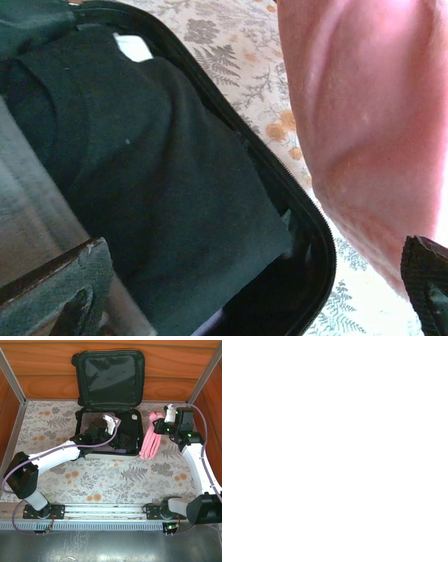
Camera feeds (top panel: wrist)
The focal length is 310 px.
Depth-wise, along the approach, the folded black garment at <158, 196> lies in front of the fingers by 9.6 centimetres.
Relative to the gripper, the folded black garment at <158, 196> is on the left.
